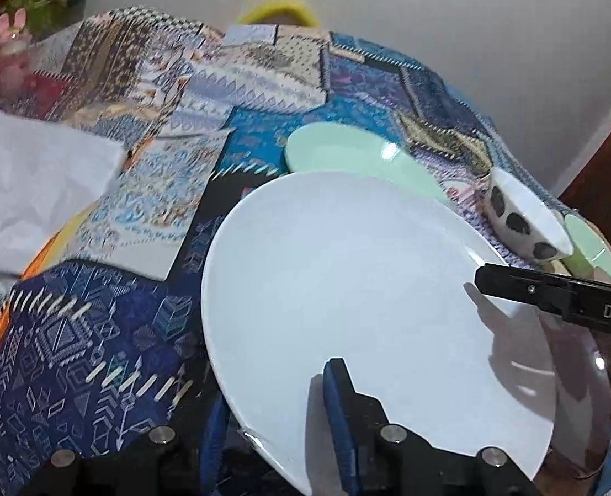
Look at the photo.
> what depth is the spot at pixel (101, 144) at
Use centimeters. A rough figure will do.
42cm
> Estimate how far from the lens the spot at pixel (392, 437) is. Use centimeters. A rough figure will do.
7cm
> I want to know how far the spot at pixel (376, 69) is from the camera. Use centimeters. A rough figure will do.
72cm
